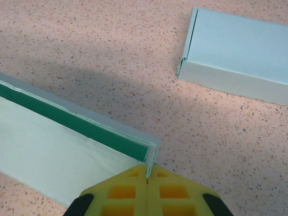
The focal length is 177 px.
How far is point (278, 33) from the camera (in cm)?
23.6
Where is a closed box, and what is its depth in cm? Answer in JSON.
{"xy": [236, 56], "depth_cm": 21.8}
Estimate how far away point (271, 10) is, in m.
0.32
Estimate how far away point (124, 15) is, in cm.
30.3
